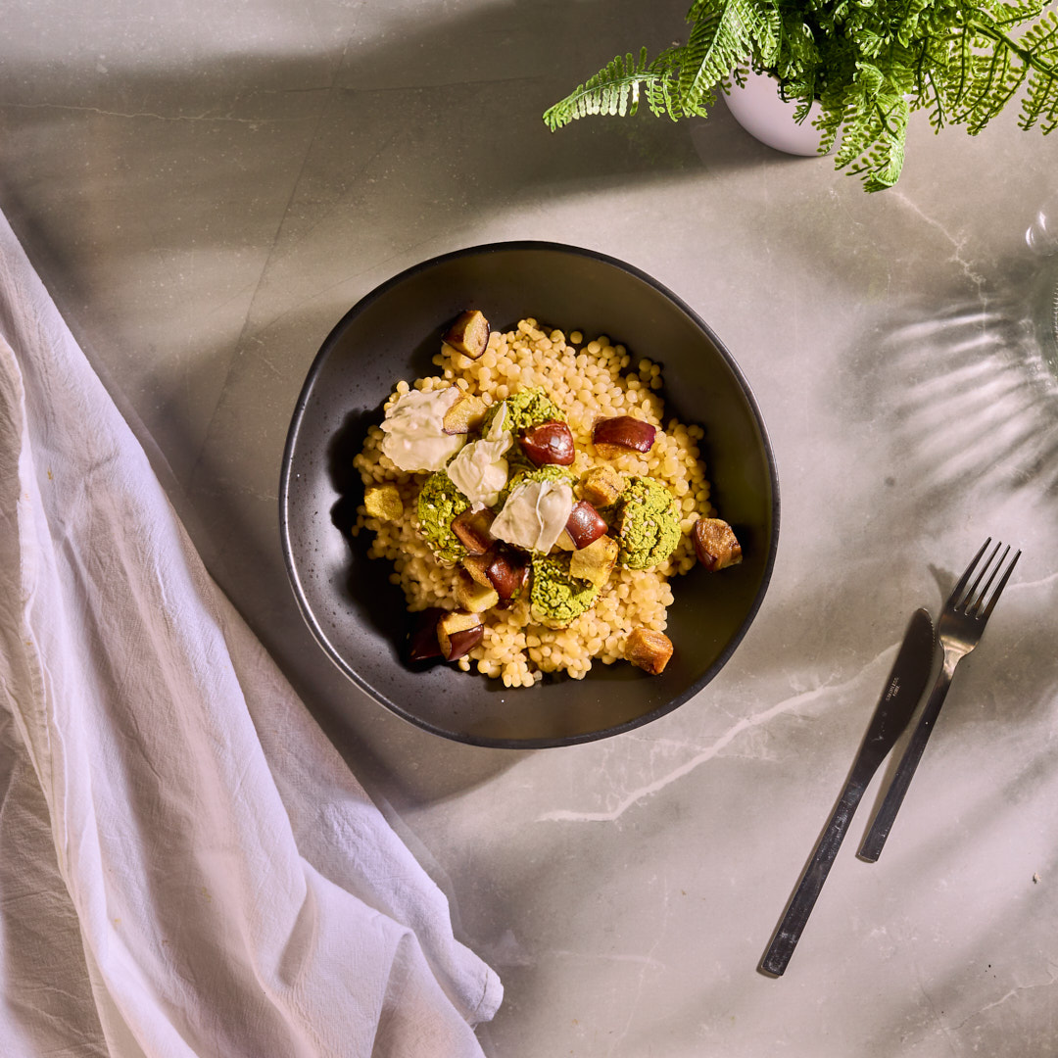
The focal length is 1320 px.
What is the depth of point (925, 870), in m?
0.745
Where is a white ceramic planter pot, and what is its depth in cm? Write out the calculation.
Pixel: (772, 116)
Opposite edges: (732, 84), (818, 151)
Size in the image = √((818 − 732)² + (151 − 84)²) = 109 px
Actual size ≈ 5.8 cm
Depth = focal length × actual size ÷ size in the image = 1320 × 5.8 ÷ 109 = 70.2 cm
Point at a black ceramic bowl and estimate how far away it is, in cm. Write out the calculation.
Pixel: (407, 353)
Opposite edges: (507, 242), (529, 745)
Size in the image = √((529 − 507)² + (745 − 242)²) = 503 px
Actual size ≈ 26.1 cm
Depth = focal length × actual size ÷ size in the image = 1320 × 26.1 ÷ 503 = 68.5 cm
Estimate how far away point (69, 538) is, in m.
0.695
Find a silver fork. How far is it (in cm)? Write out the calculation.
Pixel: (954, 648)
Opposite edges: (869, 860), (999, 543)
Size in the image = √((999 − 869)² + (860 − 543)²) = 343 px
Actual size ≈ 19.1 cm
Depth = focal length × actual size ÷ size in the image = 1320 × 19.1 ÷ 343 = 73.5 cm
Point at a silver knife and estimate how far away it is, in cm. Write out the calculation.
Pixel: (860, 778)
Opposite edges: (771, 975), (930, 619)
Size in the image = √((930 − 771)² + (975 − 619)²) = 390 px
Actual size ≈ 21.7 cm
Depth = focal length × actual size ÷ size in the image = 1320 × 21.7 ÷ 390 = 73.4 cm
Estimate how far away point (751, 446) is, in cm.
66.8
